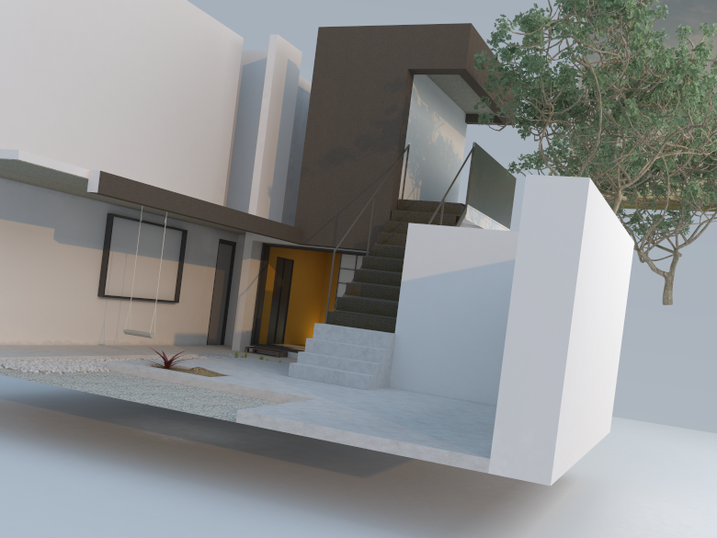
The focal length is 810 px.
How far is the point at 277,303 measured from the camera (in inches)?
627

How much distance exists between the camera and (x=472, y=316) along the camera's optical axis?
10.6 metres

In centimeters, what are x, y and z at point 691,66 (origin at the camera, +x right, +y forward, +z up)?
(456, 1131, 276)

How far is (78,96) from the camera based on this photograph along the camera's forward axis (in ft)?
38.4

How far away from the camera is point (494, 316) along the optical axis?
1048 centimetres

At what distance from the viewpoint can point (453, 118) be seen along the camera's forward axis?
1605 centimetres

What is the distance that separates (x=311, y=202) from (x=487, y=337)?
481 centimetres

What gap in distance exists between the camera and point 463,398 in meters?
10.5

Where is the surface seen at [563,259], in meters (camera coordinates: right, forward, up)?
(1.57, 6.22, 0.07)

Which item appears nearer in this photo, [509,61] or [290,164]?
[509,61]

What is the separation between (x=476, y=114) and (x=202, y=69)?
5629 millimetres

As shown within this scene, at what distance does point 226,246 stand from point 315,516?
9.46 metres

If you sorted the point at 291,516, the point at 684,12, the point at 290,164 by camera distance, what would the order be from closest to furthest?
the point at 291,516
the point at 290,164
the point at 684,12

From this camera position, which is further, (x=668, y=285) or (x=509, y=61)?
(x=668, y=285)

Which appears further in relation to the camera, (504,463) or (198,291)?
(198,291)

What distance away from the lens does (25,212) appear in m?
11.0

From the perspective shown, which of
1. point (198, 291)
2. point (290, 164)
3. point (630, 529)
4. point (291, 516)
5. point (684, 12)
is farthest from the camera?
point (684, 12)

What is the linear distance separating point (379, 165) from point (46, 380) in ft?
22.9

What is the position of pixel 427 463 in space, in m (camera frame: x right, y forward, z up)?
(0.85, 9.77, -2.37)

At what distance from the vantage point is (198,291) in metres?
14.8

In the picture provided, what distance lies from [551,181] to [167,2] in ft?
30.0

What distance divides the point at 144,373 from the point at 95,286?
10.5ft

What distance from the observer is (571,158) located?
526 inches
